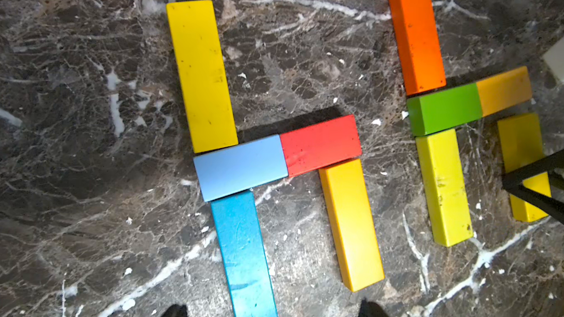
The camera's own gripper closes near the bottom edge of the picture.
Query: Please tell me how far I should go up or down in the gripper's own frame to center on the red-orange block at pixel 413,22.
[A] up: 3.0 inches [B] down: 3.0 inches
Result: A
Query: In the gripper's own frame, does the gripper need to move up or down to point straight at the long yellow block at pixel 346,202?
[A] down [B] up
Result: A
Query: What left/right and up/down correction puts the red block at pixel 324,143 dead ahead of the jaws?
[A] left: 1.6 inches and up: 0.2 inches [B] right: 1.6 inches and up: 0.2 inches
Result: B
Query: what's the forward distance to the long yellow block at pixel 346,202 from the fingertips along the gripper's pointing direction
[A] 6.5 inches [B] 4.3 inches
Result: B
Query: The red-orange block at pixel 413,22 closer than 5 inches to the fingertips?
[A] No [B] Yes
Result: A
